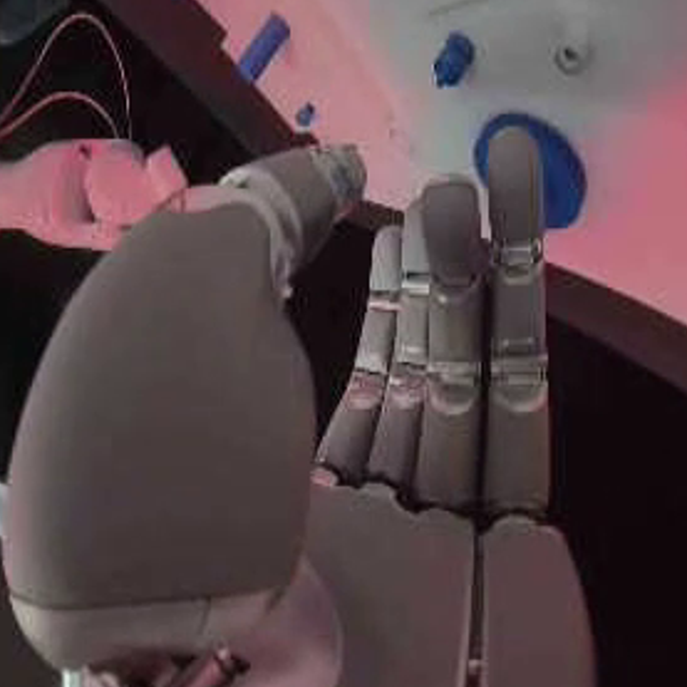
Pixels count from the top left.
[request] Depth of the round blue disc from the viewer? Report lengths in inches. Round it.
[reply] 5 in or so.
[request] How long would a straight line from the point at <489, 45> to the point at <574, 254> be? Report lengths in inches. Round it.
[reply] My estimate is 5 in.
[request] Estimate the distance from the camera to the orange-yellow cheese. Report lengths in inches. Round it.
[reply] I can't spot any orange-yellow cheese.
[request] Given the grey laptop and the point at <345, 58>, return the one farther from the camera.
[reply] I can't answer that: there isn't a grey laptop in the photo.
